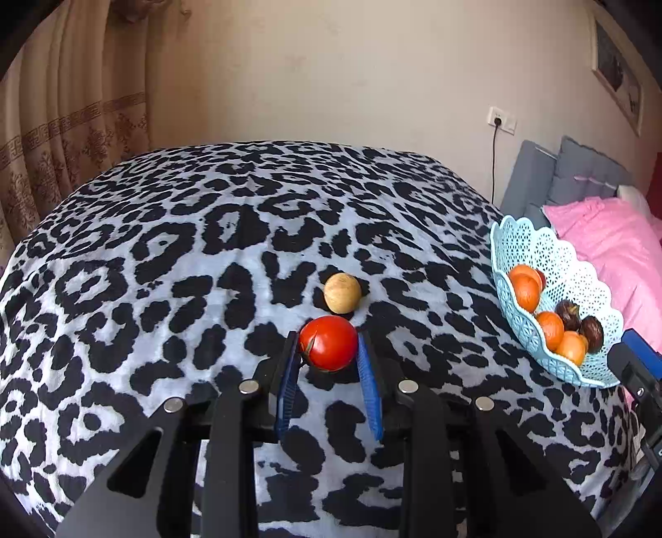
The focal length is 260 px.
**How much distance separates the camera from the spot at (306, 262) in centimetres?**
21.3 centimetres

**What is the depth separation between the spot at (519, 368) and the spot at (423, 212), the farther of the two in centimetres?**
14.6 centimetres

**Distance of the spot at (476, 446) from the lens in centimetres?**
5.2 centimetres

